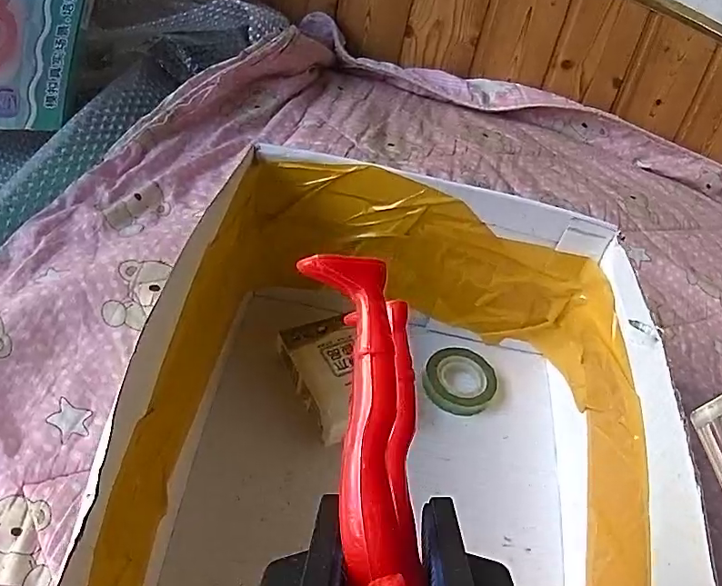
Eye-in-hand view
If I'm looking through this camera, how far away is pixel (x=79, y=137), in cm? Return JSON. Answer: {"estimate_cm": 47.7}
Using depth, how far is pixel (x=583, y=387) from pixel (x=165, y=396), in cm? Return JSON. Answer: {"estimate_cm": 24.2}
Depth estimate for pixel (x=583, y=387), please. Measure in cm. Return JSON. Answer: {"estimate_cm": 32.3}
